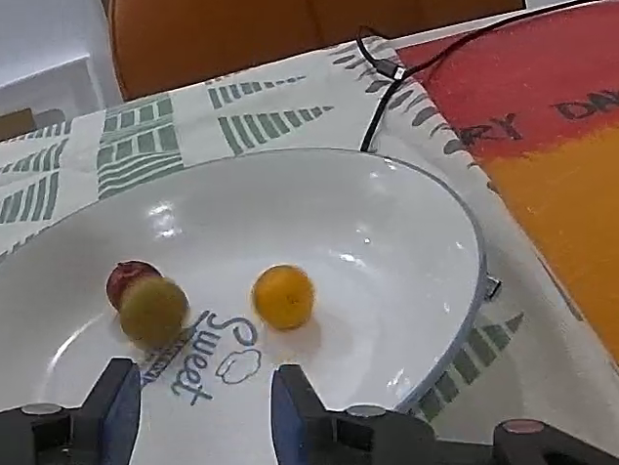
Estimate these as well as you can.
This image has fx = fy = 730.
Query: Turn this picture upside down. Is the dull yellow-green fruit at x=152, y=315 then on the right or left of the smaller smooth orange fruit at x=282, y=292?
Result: Right.
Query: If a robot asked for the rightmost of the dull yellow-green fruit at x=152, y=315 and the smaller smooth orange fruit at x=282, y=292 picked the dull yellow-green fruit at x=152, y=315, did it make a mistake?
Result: Yes.
